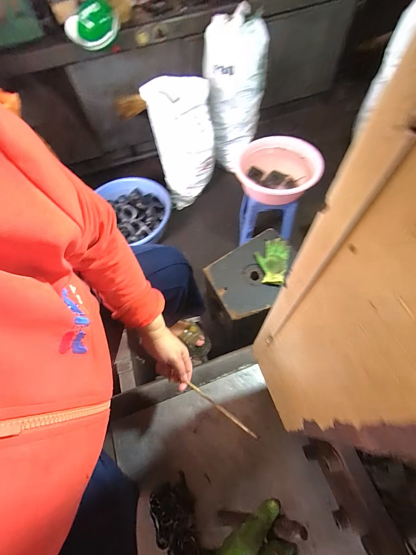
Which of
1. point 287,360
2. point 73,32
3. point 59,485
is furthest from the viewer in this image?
point 73,32

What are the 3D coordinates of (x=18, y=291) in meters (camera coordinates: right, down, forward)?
(-0.126, 0.010, 0.168)

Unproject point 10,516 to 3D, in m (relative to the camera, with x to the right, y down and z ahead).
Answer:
(-0.110, 0.133, 0.135)

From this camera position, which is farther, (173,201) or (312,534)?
(173,201)

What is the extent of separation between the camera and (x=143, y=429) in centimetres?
54.2

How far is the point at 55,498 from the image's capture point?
0.539 ft

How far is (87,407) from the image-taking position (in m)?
0.210

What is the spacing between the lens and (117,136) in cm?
210.6

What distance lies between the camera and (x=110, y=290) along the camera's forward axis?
0.401 metres

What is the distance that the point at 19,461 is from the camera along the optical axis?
0.497 ft

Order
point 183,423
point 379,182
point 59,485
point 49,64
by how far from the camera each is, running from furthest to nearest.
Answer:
point 49,64 > point 183,423 > point 59,485 > point 379,182

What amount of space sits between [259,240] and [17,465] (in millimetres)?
1076

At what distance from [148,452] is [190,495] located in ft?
0.369

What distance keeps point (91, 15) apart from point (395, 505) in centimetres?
225.3

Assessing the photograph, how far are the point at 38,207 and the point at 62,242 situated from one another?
1.02 inches

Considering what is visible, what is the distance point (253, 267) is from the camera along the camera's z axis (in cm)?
106.9

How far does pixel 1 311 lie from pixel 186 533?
52.9 cm

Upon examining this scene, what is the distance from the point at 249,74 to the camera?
1827 mm

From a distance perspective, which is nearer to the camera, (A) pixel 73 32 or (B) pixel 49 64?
(A) pixel 73 32

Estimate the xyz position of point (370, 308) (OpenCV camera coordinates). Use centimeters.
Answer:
(8.9, 1.7, 14.2)

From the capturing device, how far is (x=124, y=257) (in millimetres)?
394

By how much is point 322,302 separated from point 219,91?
2154mm
